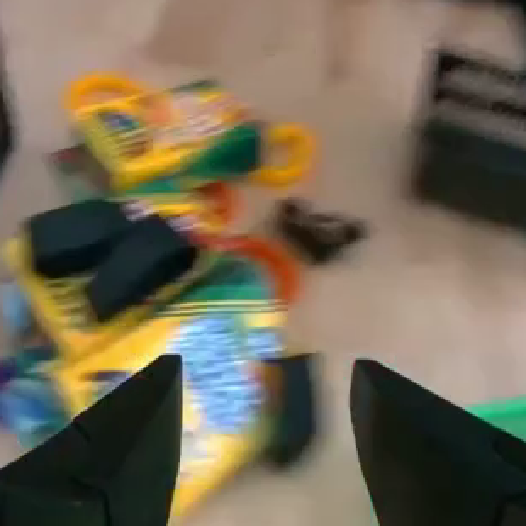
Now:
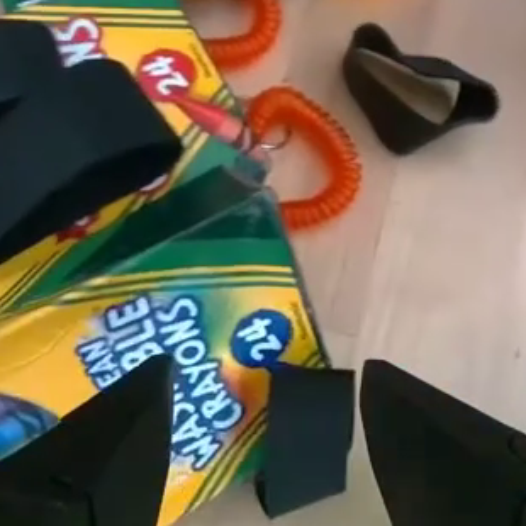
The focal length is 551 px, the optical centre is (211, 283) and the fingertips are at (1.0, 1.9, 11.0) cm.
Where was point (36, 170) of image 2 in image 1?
[136, 261]
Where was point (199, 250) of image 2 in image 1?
[224, 293]
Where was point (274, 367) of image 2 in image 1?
[282, 361]
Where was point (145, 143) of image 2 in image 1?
[189, 245]
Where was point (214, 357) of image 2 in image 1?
[240, 357]
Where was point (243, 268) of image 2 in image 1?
[248, 302]
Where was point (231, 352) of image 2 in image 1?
[249, 354]
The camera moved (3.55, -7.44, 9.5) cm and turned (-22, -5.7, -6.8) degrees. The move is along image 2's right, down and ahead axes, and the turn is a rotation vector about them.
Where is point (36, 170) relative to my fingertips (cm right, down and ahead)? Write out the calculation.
Same point in image 1: (136, 261)
Lens distortion: small
With the camera's turn undone = (136, 261) rotated by (22, 5.7, 6.8) degrees = (204, 29)
Shift in x = 204 - 36 = 168 px
Pixels from centre = 204 - 211 = -7 px
Depth = (focal length * move right - pixels from centre * move ahead) / shift = (551 * 3.55 - (-7) * 9.5) / 168 = (1956.05 - (-66.5)) / 168 = 2022.55 / 168 = 12.0 cm
Right of the camera = (x - centre x) * depth / focal length = (36 - 211) * 12.0 / 551 = -3.8 cm
Down from the camera = (y - centre y) * depth / focal length = (170 - 283) * 12.0 / 551 = -2.5 cm
Offset = (right, down, depth) - fingertips = (-3.8, -2.5, 12.0) - (1.0, 1.9, 11.0) = (-4.8, -4.4, 1.0) cm
Would closing now pinch that exact spot? no
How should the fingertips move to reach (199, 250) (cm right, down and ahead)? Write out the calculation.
Same point in image 1: (224, 293)
Lens distortion: small
With the camera's turn undone = (224, 293) rotated by (22, 5.7, 6.8) degrees = (295, 77)
Shift in y = 77 - 250 = -173 px
Pixels from centre = 77 - 283 = -206 px
Depth = (focal length * move down - pixels from centre * move ahead) / shift = (551 * (-7.44) - (-206) * 9.5) / (-173) = (-4099.44 - (-1957)) / (-173) = -2142.44 / (-173) = 12.4 cm
Right of the camera = (x - centre x) * depth / focal length = (199 - 211) * 12.4 / 551 = -0.3 cm
Down from the camera = (y - centre y) * depth / focal length = (250 - 283) * 12.4 / 551 = -0.7 cm
Offset = (right, down, depth) - fingertips = (-0.3, -0.7, 12.4) - (1.0, 1.9, 11.0) = (-1.3, -2.6, 1.4) cm
Would closing now pinch that exact spot? no
